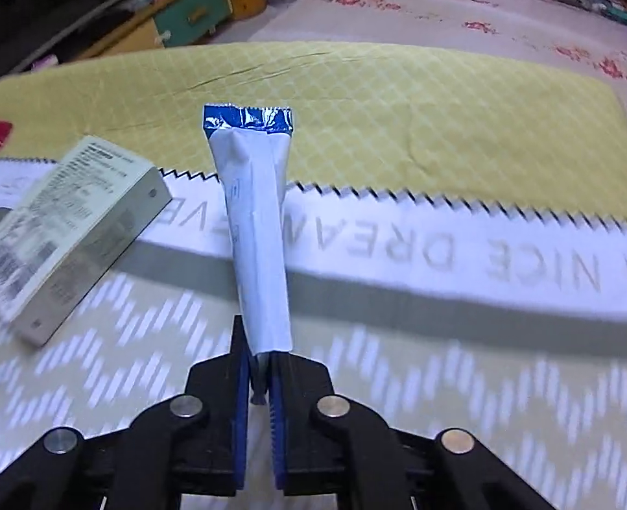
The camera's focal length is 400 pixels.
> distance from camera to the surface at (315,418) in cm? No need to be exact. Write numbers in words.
Eight centimetres.
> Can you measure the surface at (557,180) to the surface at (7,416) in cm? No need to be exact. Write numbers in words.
Thirty-one centimetres.
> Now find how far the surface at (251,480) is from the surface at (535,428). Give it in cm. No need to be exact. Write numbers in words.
Eleven centimetres.
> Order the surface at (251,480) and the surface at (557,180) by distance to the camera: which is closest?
The surface at (251,480).
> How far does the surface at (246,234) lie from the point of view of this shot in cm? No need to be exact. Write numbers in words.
Twelve centimetres.
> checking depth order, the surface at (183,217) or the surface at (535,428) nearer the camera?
The surface at (535,428).
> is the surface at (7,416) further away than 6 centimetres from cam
Yep.
